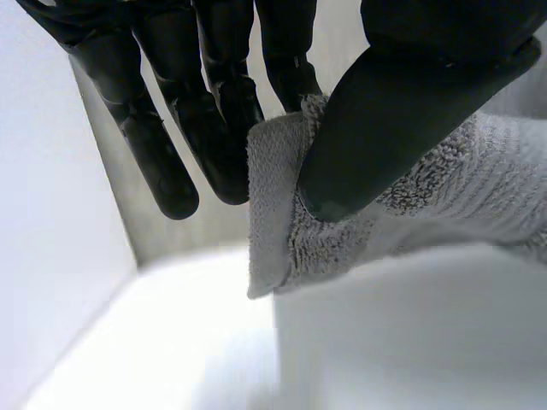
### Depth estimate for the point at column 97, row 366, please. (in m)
That's 0.382 meters.

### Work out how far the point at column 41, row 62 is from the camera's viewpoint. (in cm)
About 50.0 centimeters from the camera.

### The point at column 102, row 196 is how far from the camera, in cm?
The depth is 58.9 centimeters.

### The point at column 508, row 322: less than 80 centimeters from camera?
yes

